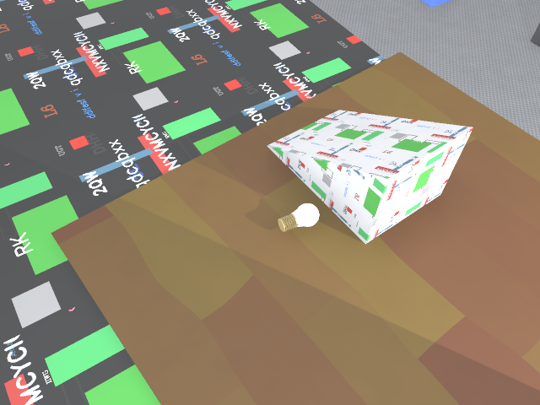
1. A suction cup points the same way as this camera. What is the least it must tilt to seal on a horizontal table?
39°
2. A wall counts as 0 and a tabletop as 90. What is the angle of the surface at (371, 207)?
0°
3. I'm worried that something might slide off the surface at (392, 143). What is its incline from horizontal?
31°
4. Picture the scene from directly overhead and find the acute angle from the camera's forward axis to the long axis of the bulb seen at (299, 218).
60°
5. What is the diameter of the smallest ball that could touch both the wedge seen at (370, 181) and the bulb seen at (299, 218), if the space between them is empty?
1.6 centimetres
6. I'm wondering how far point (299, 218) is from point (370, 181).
6.9 centimetres
